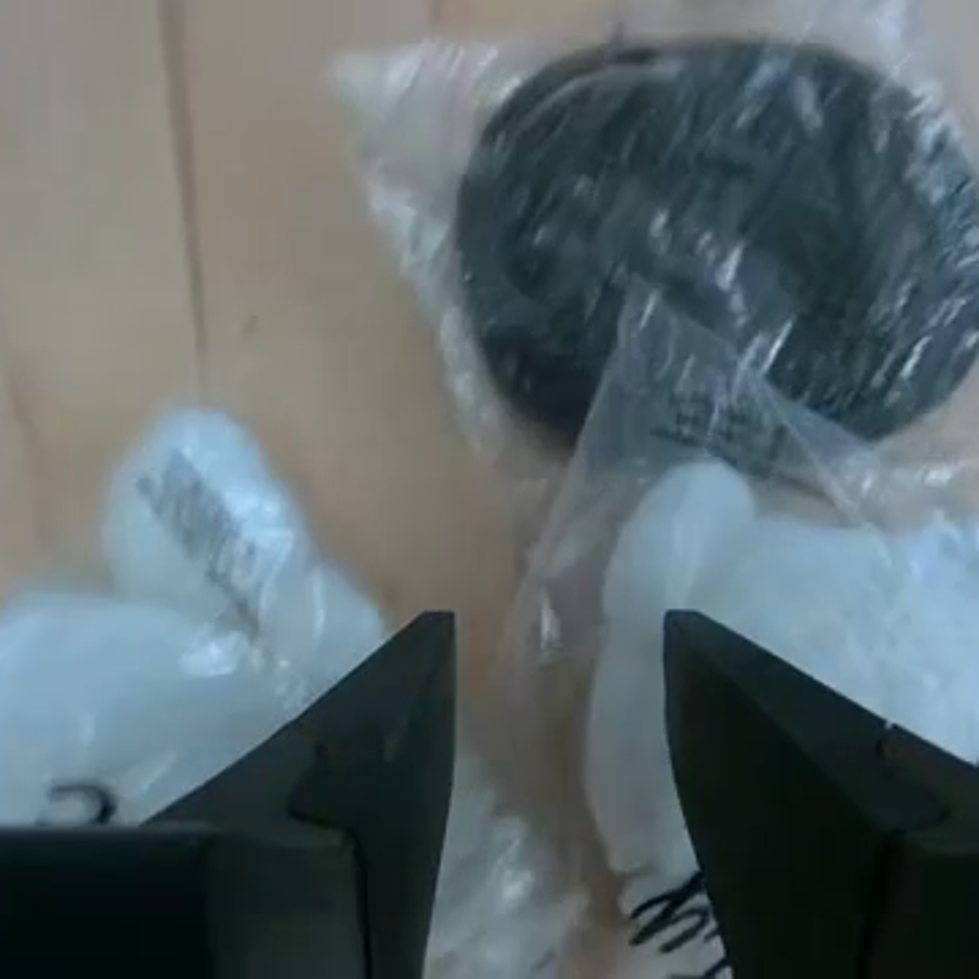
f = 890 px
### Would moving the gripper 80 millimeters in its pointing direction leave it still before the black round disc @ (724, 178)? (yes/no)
No

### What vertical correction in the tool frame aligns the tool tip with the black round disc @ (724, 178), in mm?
Up: 55 millimeters

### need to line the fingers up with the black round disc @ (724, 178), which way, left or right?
Right

